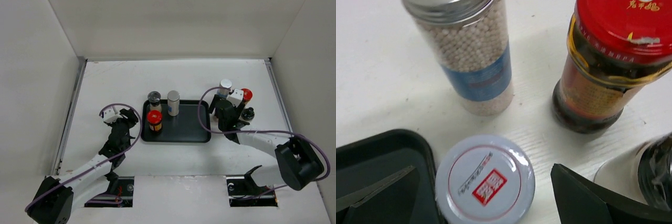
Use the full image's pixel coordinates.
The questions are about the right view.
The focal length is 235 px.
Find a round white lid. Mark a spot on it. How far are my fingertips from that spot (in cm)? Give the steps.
Where the fingertips would meet: pixel (483, 171), depth: about 14.9 cm
Round white lid: pixel (485, 183), depth: about 14.0 cm
Ahead = object depth - fingertip depth = 14.0 - 14.9 = -0.9 cm
Right of the fingertips: about 0.1 cm
Down from the fingertips: about 0.6 cm
Total distance = sqrt(ahead^2 + right^2 + down^2) = sqrt((-0.9)^2 + 0.1^2 + 0.6^2) = 1.1 cm
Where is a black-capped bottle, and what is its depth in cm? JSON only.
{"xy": [657, 168], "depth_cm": 12.0}
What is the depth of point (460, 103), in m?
0.263
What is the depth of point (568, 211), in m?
0.116
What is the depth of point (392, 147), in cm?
25.1
